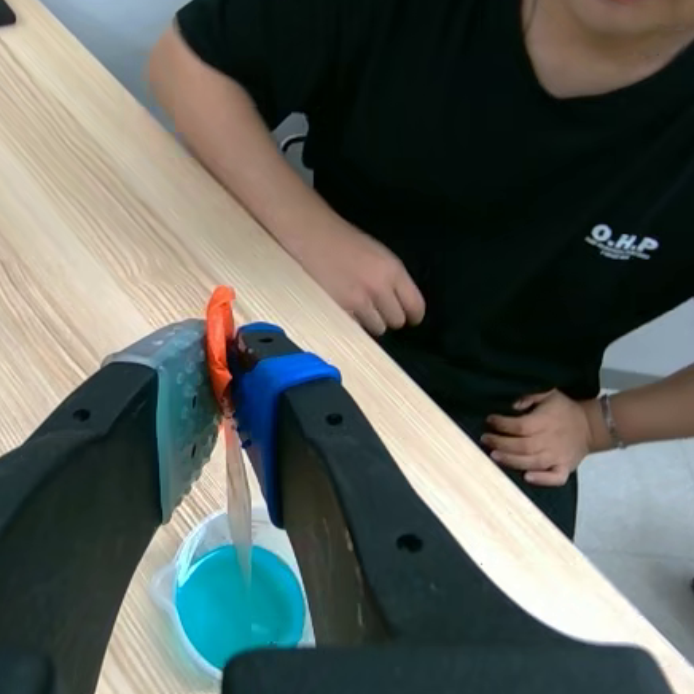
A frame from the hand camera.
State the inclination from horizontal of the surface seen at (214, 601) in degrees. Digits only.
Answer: 18
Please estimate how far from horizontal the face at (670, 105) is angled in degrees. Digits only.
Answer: 80
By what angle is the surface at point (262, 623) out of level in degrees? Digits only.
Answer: 12
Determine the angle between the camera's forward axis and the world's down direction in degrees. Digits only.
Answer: 37
